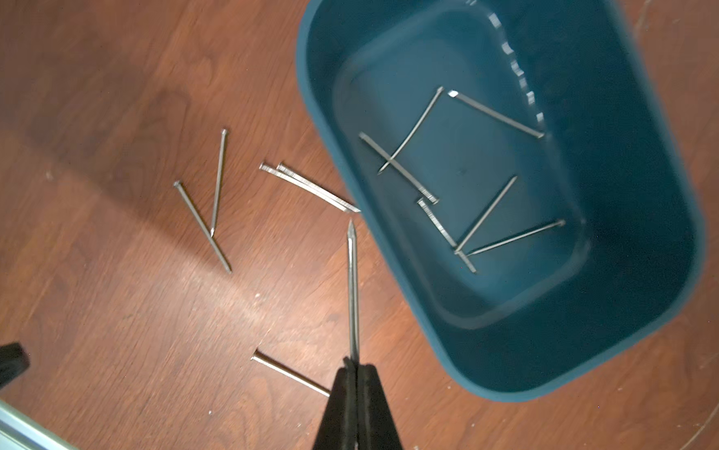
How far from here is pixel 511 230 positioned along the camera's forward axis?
0.715 ft

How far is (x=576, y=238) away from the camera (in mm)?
219

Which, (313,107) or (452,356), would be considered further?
(452,356)

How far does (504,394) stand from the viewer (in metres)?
0.160

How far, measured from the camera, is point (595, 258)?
20.9 cm

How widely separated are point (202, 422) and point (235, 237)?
5.78 inches

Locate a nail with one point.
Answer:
(352, 292)

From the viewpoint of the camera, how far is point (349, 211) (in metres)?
0.212

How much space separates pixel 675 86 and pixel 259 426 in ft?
1.379

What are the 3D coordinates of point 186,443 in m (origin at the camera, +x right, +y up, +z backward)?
(-0.143, -0.169, -0.225)

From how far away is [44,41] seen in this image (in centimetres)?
19.1

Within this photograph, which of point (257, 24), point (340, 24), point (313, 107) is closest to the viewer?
point (313, 107)

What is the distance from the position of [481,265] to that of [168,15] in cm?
28.8

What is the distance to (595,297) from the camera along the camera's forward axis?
191 millimetres

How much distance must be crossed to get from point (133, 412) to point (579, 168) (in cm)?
38.8

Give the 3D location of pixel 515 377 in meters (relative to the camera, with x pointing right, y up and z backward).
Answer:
(0.097, -0.088, -0.170)

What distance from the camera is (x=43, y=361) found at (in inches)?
8.37

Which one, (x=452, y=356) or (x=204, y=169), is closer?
(x=452, y=356)
